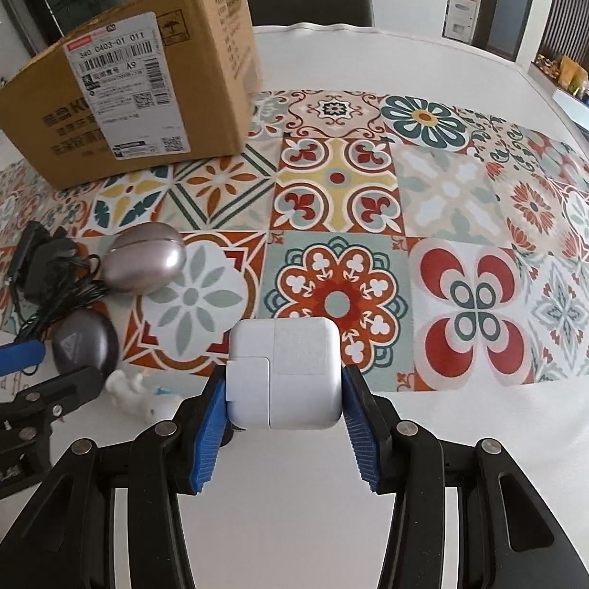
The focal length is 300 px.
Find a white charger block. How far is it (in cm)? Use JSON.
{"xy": [285, 365], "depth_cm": 10.1}
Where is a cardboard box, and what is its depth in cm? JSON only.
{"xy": [171, 81], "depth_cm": 14.5}
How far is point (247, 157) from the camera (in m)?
0.225
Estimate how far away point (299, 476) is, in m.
0.138
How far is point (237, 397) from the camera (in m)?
0.098
